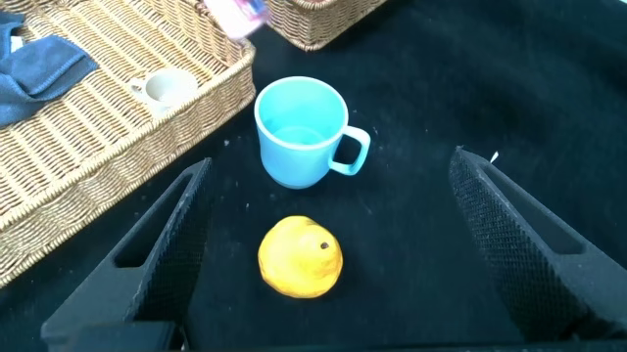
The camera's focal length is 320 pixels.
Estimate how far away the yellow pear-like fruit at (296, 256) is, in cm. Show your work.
Physical size: about 6.9 cm
Endpoints: (270, 230), (329, 289)
Size in pixels = sqrt((329 - 270)^2 + (289 - 230)^2) = 83 px
Depth = focal length * physical size / size in pixels = 320 * 6.9 / 83 = 26.6 cm
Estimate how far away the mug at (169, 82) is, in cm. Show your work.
Physical size: about 5.6 cm
Endpoints: (142, 101), (187, 71)
Size in pixels = sqrt((187 - 142)^2 + (101 - 71)^2) = 54 px
Depth = focal length * physical size / size in pixels = 320 * 5.6 / 54 = 33.2 cm
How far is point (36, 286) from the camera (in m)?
0.27
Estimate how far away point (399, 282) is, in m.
0.30
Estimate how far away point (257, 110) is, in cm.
26.7
